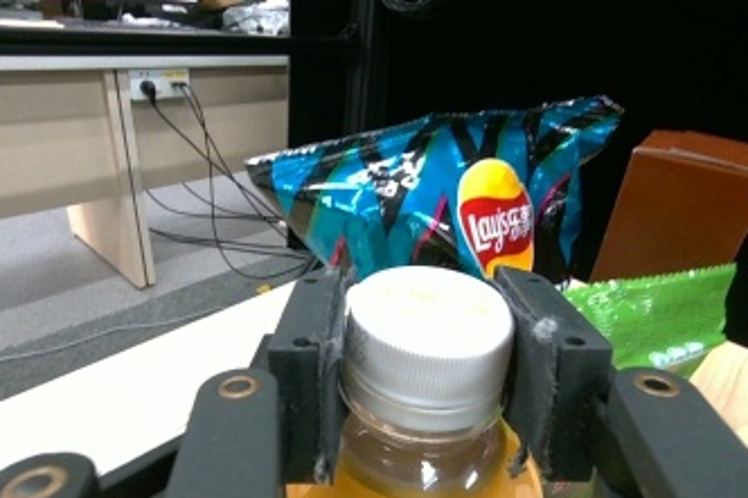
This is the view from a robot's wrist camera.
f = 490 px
Prompt: Along the image's horizontal, which way should someone push the green packet at <656, 314> to move it toward the white cap at <429, 339>, left or right?
Response: left

Prompt: To set a cup at the far right of the pair in the image, next to which object should it go, the green packet at <656, 314> or the white cap at <429, 339>?
Response: the green packet

Prompt: Would the brown box at <697, 179> survive a crop that discards the right half of the image?
Response: no

